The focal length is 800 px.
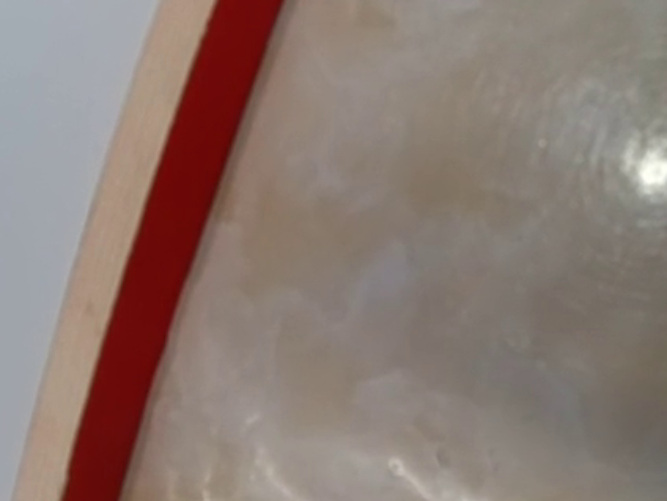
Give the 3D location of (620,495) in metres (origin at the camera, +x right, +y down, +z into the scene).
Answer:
(0.049, 0.042, 0.129)

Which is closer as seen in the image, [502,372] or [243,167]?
[502,372]

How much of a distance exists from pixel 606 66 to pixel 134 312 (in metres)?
0.11

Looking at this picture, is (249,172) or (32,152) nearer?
(249,172)

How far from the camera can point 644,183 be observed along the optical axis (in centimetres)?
13.1

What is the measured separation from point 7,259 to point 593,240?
0.527 feet

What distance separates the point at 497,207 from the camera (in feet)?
0.48

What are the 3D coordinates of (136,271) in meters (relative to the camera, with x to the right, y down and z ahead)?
(-0.042, 0.004, 0.170)

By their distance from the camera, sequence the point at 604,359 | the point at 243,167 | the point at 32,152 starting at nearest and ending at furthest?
1. the point at 604,359
2. the point at 243,167
3. the point at 32,152

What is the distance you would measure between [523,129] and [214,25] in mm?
67

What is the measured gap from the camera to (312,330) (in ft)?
0.54

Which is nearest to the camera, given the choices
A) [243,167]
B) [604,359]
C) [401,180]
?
[604,359]

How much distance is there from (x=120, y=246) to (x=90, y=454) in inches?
1.95

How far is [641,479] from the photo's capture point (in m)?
0.13

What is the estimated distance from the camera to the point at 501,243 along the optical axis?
0.473 feet

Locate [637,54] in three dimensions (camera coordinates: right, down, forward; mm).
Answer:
(53, -35, 133)

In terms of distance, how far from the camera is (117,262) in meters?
0.17

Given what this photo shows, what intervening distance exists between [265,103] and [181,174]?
0.078 feet

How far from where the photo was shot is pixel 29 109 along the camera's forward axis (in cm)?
21.8

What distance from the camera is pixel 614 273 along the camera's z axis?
13.3 centimetres

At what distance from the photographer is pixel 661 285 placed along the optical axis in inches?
5.06

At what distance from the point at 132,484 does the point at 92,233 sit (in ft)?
0.20
